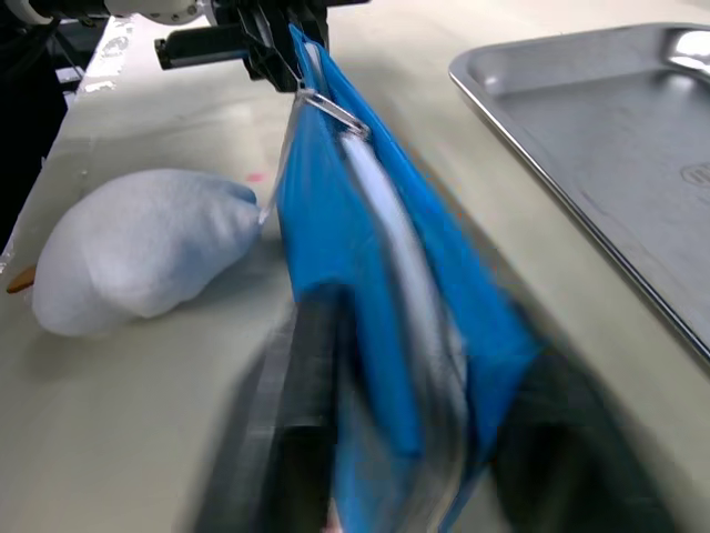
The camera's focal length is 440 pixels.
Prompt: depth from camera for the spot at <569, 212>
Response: 8.1 in from the camera.

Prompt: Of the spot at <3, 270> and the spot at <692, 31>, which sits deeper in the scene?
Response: The spot at <692, 31>.

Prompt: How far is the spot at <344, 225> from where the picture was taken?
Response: Somewhere near 4.2 in.

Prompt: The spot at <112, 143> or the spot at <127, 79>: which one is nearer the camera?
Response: The spot at <112, 143> is closer to the camera.

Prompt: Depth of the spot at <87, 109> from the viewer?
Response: Roughly 12.9 in from the viewpoint.

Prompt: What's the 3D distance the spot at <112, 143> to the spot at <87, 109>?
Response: Just about 2.8 in.

